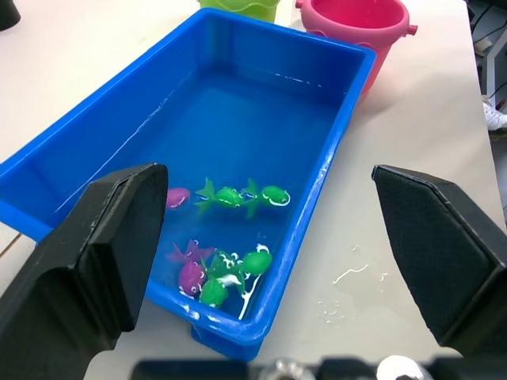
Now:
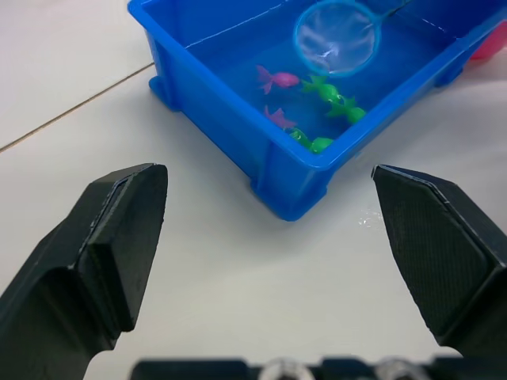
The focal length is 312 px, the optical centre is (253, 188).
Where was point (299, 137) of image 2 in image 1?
[223, 260]
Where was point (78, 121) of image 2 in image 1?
out of view
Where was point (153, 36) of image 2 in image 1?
[11, 224]
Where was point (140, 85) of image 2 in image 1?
[24, 249]
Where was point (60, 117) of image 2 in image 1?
out of view
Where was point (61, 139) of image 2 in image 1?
out of view
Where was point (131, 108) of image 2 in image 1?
hidden
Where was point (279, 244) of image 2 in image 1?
out of view
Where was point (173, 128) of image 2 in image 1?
hidden
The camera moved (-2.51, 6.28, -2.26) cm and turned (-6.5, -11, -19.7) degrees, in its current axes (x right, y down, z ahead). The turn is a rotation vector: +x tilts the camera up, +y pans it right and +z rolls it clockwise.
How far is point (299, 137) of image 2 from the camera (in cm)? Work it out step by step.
Match in image 1: (223, 260)
Lens distortion: small
Without the rotation = (223, 260) rotated by (6.5, 11, 19.7) degrees = (266, 220)
Parallax in y = 220 - 137 = 83 px
Pixels from centre = 220 - 188 = 32 px
Depth = (focal length * move down - pixels from centre * move ahead) / parallax = (312 * 6.28 - 32 * (-2.26)) / 83 = (1959.36 - (-72.32)) / 83 = 2031.68 / 83 = 24.5 cm
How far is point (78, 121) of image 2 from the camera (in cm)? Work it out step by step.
Match in image 1: out of view, so can't triangulate
Depth by eye ≈ 28.0 cm
